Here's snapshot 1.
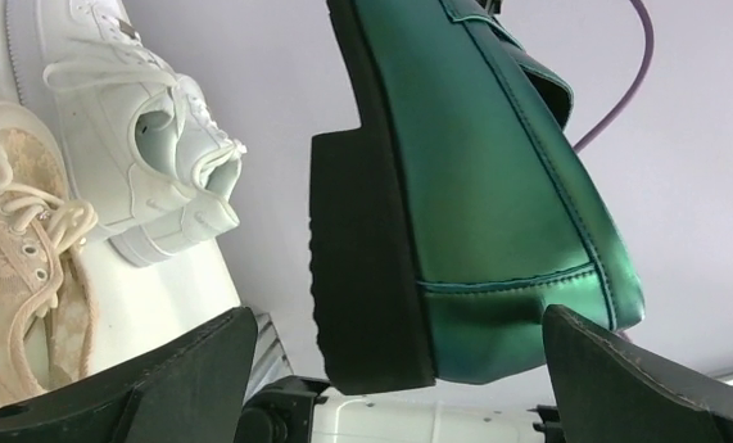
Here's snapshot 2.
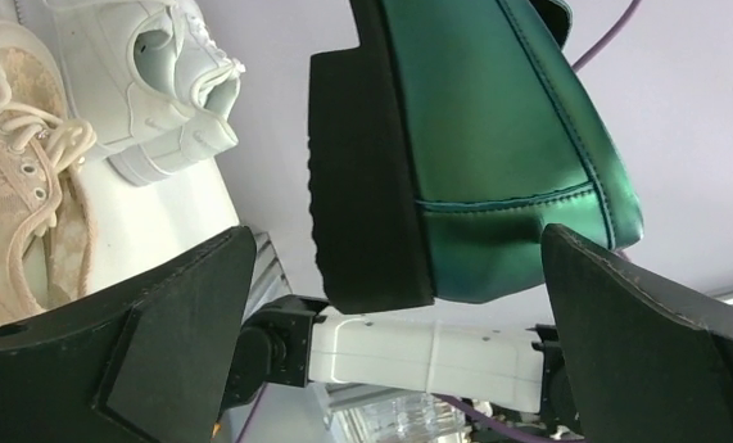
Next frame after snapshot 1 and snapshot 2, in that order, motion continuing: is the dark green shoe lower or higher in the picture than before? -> higher
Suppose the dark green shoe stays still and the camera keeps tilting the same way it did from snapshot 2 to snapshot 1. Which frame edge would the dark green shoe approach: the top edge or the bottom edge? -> the bottom edge
